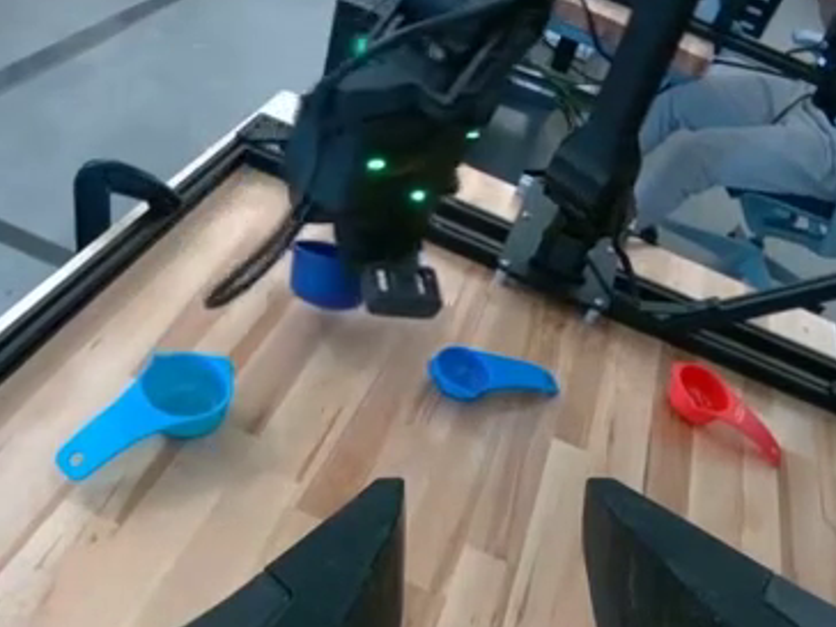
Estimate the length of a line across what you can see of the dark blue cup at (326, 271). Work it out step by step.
True size ≈ 5.6 cm
Endpoints: (326, 242), (326, 308)
Size in pixels = 308 - 242 = 66 px
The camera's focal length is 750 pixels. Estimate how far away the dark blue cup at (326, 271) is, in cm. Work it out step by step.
Depth = focal length × true size / size in pixels = 750 × 5.6 / 66 = 63.6 cm
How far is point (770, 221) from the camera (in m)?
2.257
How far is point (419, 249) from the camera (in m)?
0.559
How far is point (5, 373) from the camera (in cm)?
55.4
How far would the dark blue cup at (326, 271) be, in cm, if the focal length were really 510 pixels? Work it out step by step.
Depth = focal length × true size / size in pixels = 510 × 5.6 / 66 = 43.3 cm
